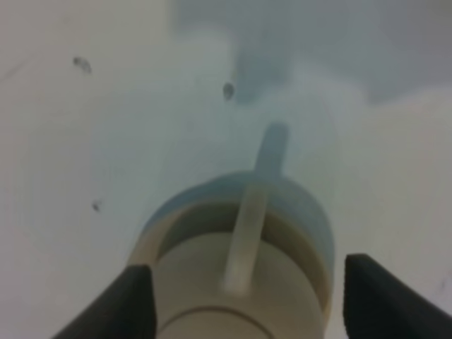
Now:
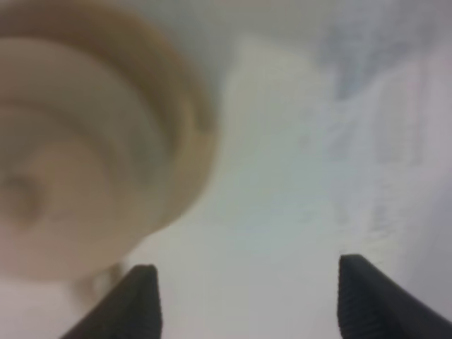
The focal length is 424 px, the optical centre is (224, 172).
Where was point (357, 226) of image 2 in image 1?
out of view
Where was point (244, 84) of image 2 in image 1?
hidden
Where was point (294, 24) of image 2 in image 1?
[411, 220]
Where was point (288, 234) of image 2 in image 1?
out of view
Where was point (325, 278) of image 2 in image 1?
out of view
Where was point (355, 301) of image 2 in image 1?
on the gripper
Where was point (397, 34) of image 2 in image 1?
out of view
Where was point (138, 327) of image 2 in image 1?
on the gripper
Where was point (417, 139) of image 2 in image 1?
out of view
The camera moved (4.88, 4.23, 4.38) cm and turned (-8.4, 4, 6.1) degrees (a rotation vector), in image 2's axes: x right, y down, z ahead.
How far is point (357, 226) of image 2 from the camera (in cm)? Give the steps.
In image 1: out of view, so can't triangulate
Depth ≈ 20.8 cm
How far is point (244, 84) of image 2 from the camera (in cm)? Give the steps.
In image 1: hidden, so can't triangulate
Depth ≈ 18.1 cm
